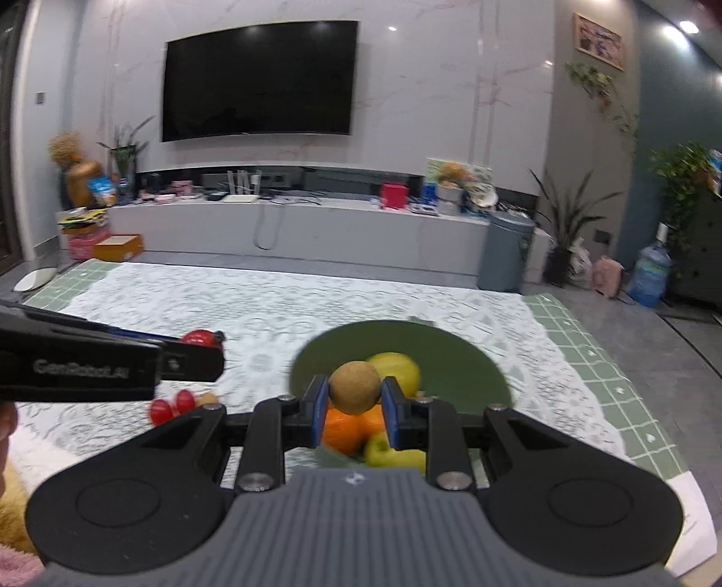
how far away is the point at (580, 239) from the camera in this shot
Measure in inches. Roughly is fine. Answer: 70
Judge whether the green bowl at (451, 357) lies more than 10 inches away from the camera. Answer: yes
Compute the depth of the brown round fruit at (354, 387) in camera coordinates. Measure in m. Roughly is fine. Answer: 0.13
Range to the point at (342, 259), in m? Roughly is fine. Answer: 1.84
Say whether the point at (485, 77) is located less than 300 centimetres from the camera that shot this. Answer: yes
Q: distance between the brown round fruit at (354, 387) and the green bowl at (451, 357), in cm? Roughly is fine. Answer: 24
